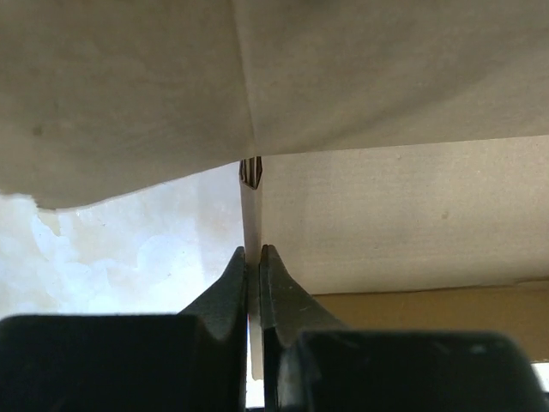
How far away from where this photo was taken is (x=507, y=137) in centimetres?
16.6

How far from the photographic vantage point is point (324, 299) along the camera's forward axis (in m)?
0.192

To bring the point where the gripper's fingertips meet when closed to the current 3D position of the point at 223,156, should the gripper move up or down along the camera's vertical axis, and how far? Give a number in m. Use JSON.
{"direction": "up", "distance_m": 0.040}

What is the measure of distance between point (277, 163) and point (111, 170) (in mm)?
71

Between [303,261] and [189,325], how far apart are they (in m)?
0.155

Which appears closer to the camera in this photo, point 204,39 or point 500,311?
point 204,39

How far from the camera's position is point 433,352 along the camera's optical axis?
33 mm

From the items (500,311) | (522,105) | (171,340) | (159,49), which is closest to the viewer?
(171,340)

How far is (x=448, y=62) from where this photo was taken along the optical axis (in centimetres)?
14.9

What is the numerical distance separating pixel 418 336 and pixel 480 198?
0.551 ft

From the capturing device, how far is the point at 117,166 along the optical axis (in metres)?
0.154

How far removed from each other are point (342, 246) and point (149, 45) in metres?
0.122

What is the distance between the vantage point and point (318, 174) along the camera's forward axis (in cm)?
16.6

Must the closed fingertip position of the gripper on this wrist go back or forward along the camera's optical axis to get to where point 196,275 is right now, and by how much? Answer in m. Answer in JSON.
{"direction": "forward", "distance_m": 0.036}

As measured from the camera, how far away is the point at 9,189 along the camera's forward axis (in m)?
0.153

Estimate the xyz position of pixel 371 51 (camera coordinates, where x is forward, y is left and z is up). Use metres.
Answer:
(0.144, -0.037, 0.059)

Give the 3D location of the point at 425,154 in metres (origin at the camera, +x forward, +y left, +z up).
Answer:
(0.166, -0.066, 0.023)

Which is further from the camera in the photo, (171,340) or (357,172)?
(357,172)

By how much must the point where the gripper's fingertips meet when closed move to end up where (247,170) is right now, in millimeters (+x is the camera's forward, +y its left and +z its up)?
(11, 5, 35)

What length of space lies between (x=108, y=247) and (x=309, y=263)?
98 millimetres

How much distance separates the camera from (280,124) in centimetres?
15.4

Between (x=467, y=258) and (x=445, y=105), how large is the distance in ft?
0.267

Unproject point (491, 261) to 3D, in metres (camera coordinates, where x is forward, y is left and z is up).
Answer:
(0.193, -0.111, -0.028)

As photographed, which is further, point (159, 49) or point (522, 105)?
point (522, 105)

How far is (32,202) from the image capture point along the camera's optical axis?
15.7cm

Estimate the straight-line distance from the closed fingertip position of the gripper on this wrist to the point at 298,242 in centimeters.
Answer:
3.6

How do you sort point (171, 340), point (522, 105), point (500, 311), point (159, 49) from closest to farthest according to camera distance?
1. point (171, 340)
2. point (159, 49)
3. point (522, 105)
4. point (500, 311)
